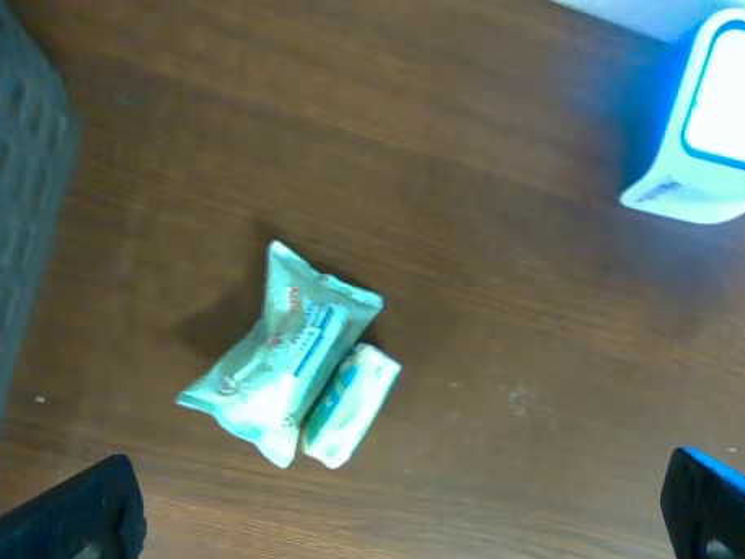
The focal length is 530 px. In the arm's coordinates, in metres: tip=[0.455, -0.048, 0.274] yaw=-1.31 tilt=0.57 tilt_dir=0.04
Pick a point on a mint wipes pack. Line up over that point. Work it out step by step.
Mint wipes pack: pixel (258, 391)
Going straight down, the gripper lands at: (352, 384)
Gap right in the picture ≈ -0.056 m
Gap up in the picture ≈ -0.005 m
Picture right, in the arm's axes = (cos(yaw), sin(yaw)) = (cos(-1.31), sin(-1.31)) = (0.258, -0.966)
Picture up, in the arm's axes = (-sin(yaw), cos(yaw)) = (0.966, 0.258)
Move = gap right * picture right + gap up * picture up = -0.056 * (0.258, -0.966) + (-0.005) * (0.966, 0.258) = (-0.019, 0.053) m
Target = tip + move = (0.455, -0.048) + (-0.019, 0.053) = (0.436, 0.005) m
Length of the move = sqrt((-0.019)^2 + 0.053^2) = 0.056 m
Lined up to begin with (within 0.02 m)? 0.056 >= 0.02, so no
